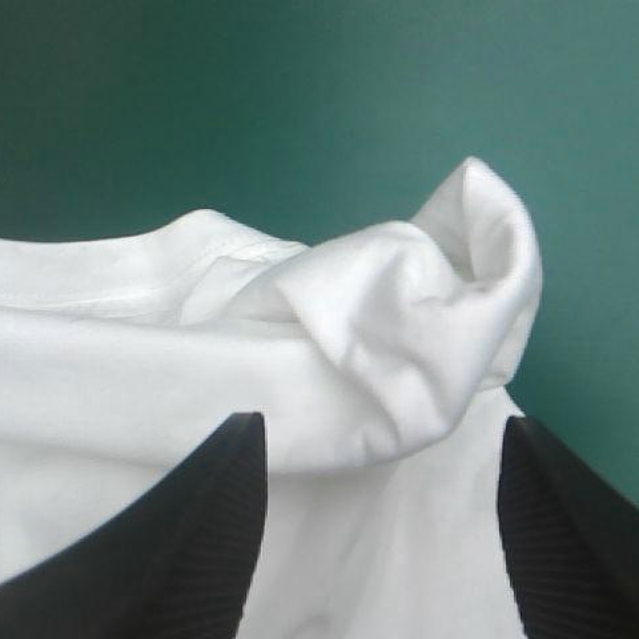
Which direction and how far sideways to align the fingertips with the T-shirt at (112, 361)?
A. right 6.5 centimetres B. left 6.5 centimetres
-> B
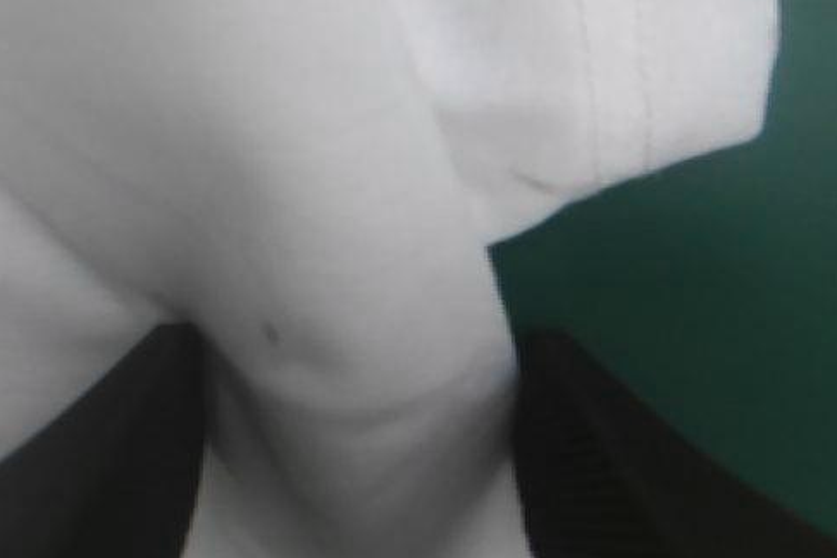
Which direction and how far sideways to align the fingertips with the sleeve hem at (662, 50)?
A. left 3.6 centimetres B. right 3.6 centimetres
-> B
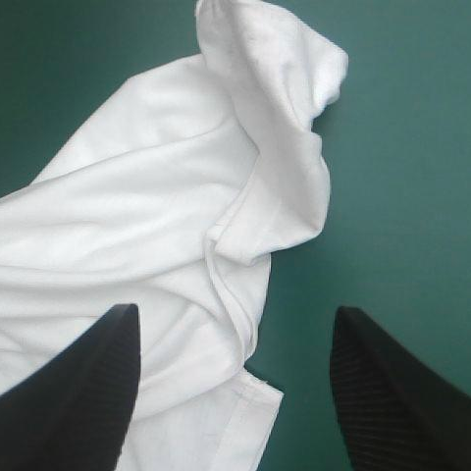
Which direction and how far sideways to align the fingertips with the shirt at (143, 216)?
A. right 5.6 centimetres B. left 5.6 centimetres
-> B
